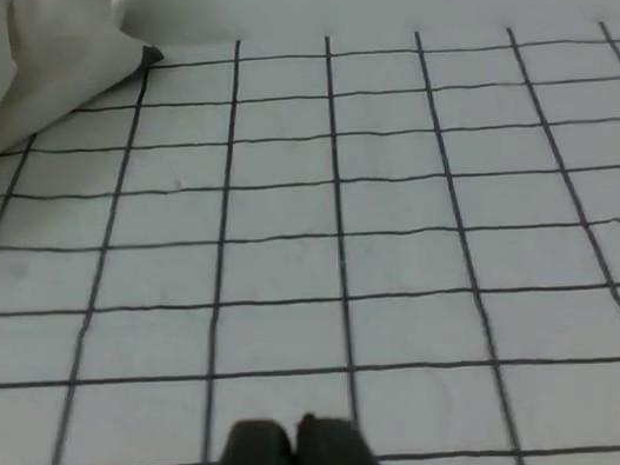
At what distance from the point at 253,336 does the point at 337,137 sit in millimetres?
145

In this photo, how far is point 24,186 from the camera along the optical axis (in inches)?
18.90

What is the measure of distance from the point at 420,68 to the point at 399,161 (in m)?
0.093

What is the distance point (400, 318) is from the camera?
1.269 feet

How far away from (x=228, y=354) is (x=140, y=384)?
0.033 m

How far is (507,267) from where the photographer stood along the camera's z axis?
40.8cm

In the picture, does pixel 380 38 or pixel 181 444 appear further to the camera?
pixel 380 38

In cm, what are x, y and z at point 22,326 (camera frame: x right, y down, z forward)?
(-10.8, 3.6, 39.9)

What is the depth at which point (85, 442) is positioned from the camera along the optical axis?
34.8 cm

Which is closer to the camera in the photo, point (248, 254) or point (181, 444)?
point (181, 444)

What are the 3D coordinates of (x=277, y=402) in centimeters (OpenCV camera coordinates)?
(-1.1, 5.7, 35.6)

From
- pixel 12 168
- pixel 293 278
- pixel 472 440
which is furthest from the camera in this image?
pixel 12 168

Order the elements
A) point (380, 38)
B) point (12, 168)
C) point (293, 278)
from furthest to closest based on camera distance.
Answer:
point (380, 38) → point (12, 168) → point (293, 278)

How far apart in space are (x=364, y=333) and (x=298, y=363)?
27mm

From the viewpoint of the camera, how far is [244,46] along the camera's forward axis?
1.928ft

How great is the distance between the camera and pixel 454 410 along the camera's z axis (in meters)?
0.347

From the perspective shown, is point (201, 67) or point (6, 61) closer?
point (6, 61)

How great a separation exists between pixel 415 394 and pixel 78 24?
0.270 m

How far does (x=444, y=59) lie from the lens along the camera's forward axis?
1.830 feet

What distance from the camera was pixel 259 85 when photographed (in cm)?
54.9

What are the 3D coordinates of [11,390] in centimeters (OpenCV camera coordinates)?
(-10.5, 5.5, 37.1)

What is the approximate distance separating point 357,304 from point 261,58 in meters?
0.220

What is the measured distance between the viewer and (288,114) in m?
0.520
